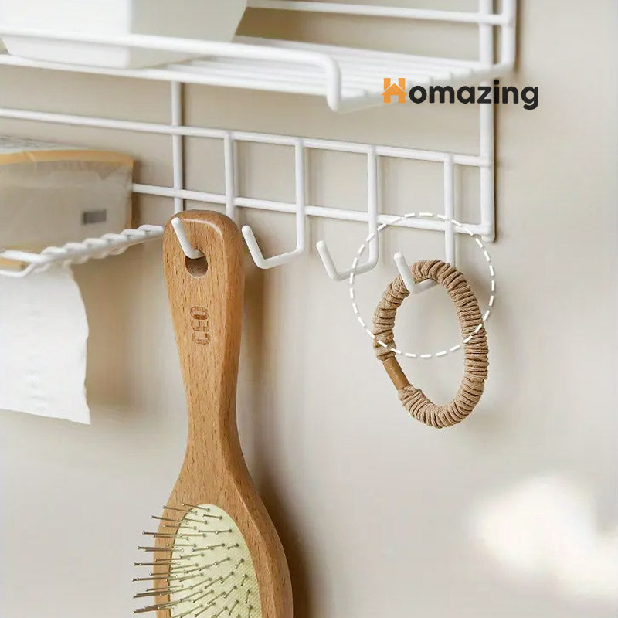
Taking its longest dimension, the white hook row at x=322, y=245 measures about 10.6 cm.
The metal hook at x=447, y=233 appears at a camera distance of 63.4 cm.
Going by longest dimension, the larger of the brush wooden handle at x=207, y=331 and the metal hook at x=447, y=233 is the brush wooden handle.
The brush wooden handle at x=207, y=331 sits 67.2 cm from the camera.
